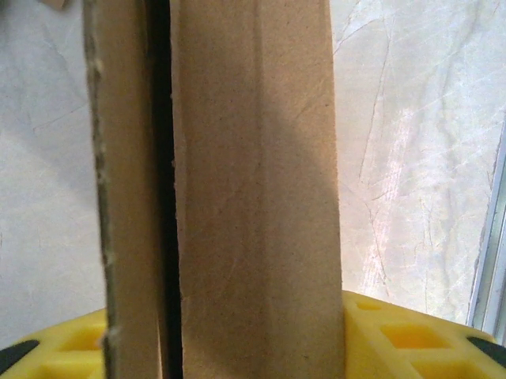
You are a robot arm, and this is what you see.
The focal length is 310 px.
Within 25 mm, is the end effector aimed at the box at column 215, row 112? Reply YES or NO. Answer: NO
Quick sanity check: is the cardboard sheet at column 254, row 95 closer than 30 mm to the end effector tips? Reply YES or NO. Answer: NO
